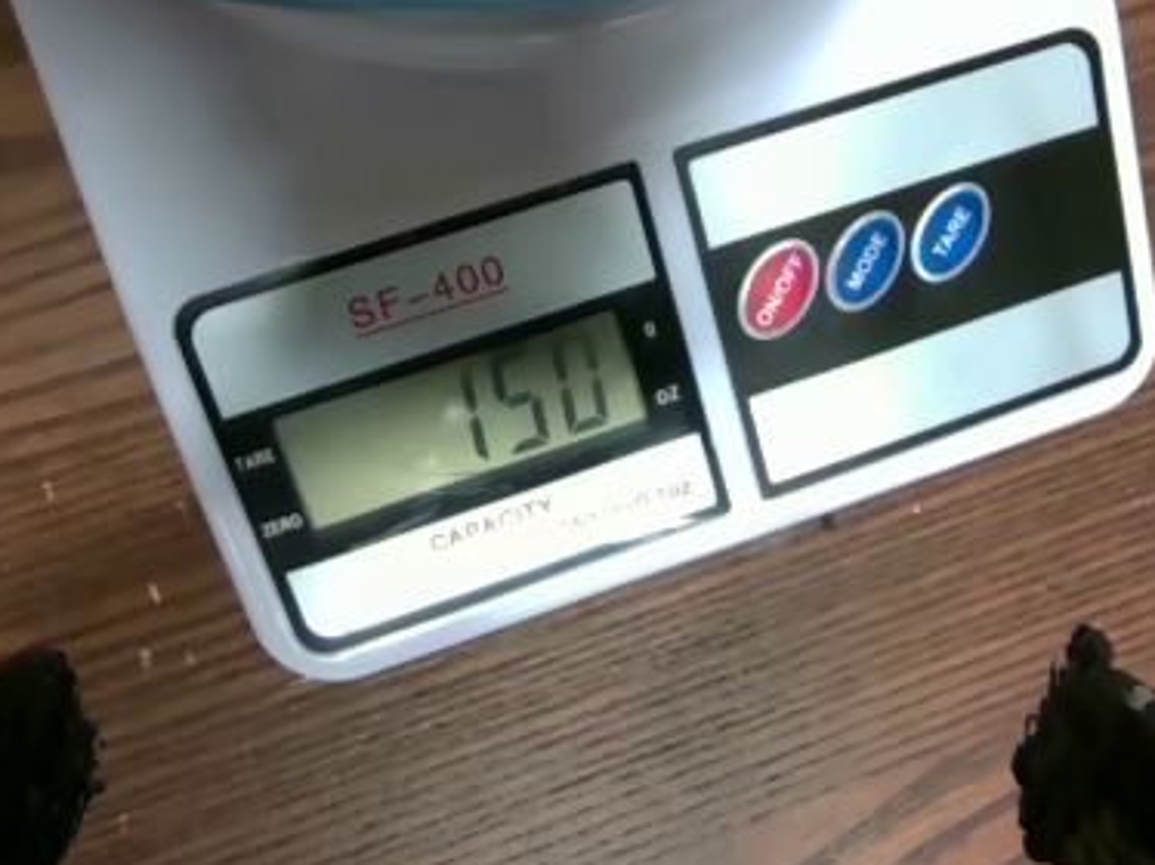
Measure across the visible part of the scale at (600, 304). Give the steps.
True span: about 15.2 cm
Edge pixels: (131, 324), (1136, 179)
Span in pixels = sqrt((1136 - 131)^2 + (324 - 179)^2) = 1015 px
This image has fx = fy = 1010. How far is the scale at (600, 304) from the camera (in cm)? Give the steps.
Depth = focal length * true span / span in pixels = 1010 * 15.2 / 1015 = 15.1 cm
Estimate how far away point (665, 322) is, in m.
0.148
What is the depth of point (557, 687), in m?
0.171
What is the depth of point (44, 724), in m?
0.089
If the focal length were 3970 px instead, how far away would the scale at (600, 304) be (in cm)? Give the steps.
Depth = focal length * true span / span in pixels = 3970 * 15.2 / 1015 = 59.5 cm
